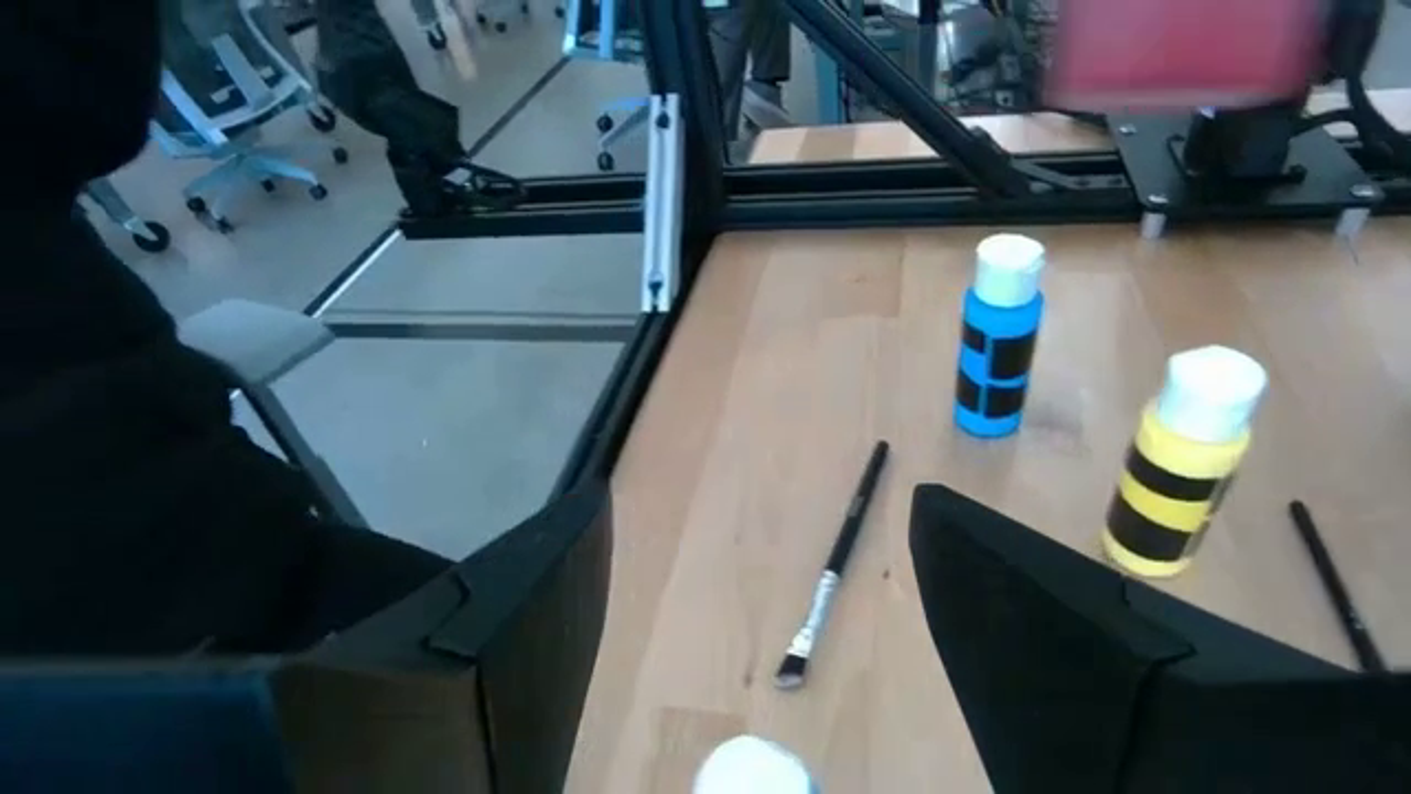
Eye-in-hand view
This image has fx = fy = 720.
(1) The paintbrush stays put; if you carried the yellow-banded bottle near column 1180, row 462 there, would you move it right or left across the image?
Solution: left
(2) Based on the image, is the blue-banded bottle near column 995, row 338 less than 1.8 cm across? (yes/no)
Solution: No.
(3) Which way, up or down in the image, would the paintbrush have to slide to end up at the blue-banded bottle near column 995, row 338?
Solution: up
(4) I need the image direction: is the blue-banded bottle near column 995, row 338 up or down from the yellow-banded bottle near column 1180, row 462 in this shot?
Solution: up
(5) which direction does the blue-banded bottle near column 995, row 338 have to move sideways to be centered in the pic?
Solution: left
